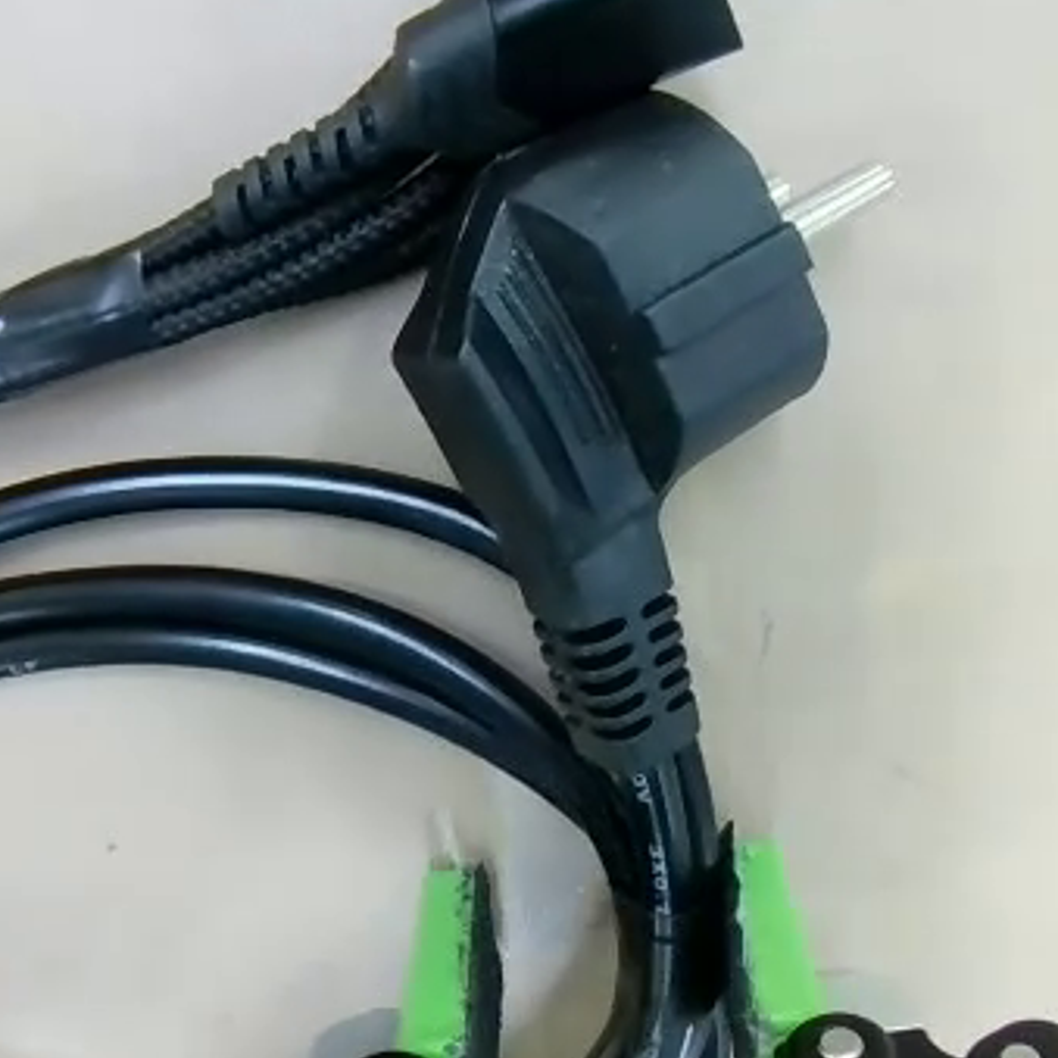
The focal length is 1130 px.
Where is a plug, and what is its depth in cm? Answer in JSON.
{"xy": [616, 313], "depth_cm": 9.8}
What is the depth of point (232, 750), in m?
0.156
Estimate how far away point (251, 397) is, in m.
0.137
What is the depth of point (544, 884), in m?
0.162
